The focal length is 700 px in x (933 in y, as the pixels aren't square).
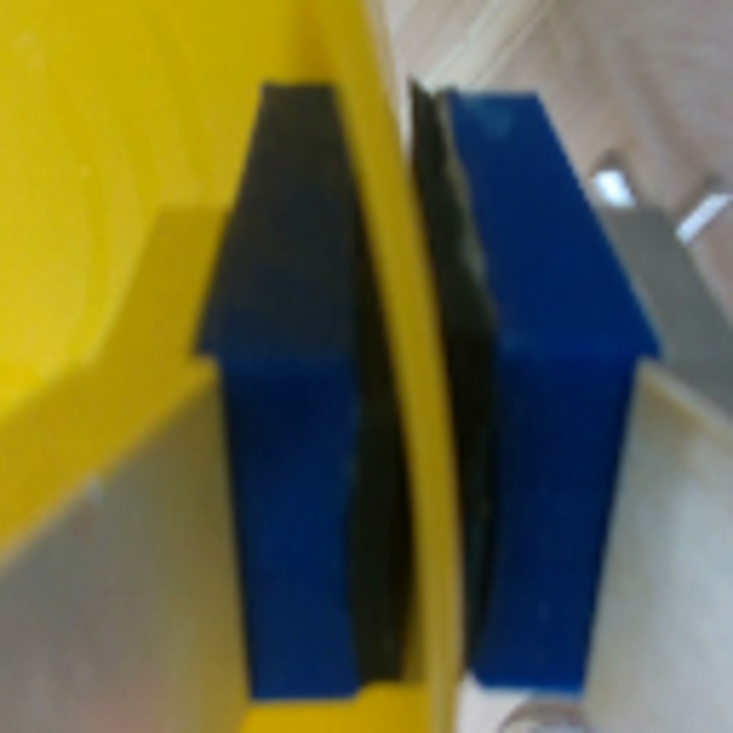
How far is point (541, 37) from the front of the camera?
54.5cm

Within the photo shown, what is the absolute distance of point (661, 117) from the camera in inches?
22.38

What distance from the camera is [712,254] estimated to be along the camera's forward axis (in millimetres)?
601

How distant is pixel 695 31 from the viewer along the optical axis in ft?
1.817

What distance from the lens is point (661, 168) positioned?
57.8 centimetres

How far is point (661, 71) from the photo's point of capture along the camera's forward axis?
56.0 cm

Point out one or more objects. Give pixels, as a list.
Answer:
- bowl (117, 260)

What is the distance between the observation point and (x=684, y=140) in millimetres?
574
